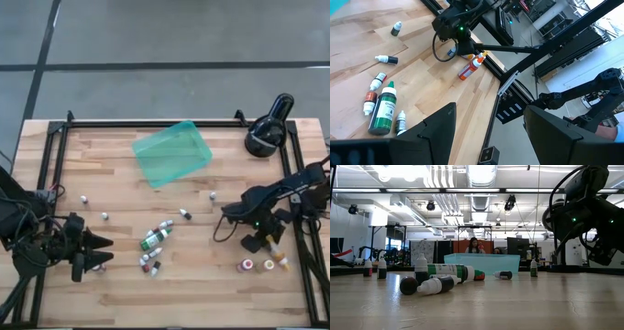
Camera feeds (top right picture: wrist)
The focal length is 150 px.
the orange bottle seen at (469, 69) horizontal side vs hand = left
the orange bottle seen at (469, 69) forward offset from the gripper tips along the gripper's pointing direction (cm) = 40.2
